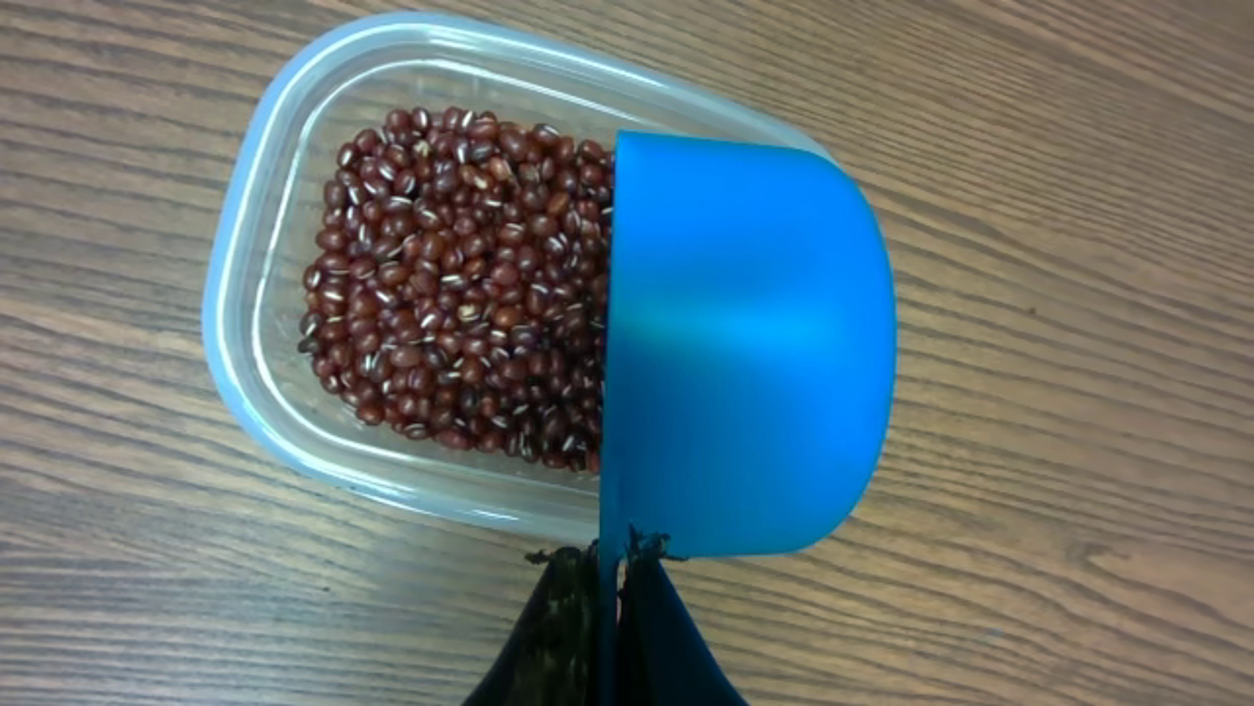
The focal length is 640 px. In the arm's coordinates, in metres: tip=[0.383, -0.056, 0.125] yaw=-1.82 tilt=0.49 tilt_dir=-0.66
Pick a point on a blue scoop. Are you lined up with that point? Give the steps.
Blue scoop: pixel (751, 355)
Spot straight below the gripper: (567, 494)
Offset right in the image: about 0.024 m
Offset up in the image: about 0.034 m
Image right, in the arm's axes = (cos(yaw), sin(yaw)) = (cos(-1.82), sin(-1.82)) = (-0.247, -0.969)
Image up, in the arm's axes = (-sin(yaw), cos(yaw)) = (0.969, -0.247)
Move = offset right * image right + offset up * image up = 0.024 * (-0.247, -0.969) + 0.034 * (0.969, -0.247) = (0.027, -0.032) m
Goal = tip + move = (0.383, -0.056) + (0.027, -0.032) = (0.410, -0.088) m
Distance to move = sqrt(0.027^2 + (-0.032)^2) = 0.042 m
Lined up (within 0.02 m)? 0.042 >= 0.02, so no
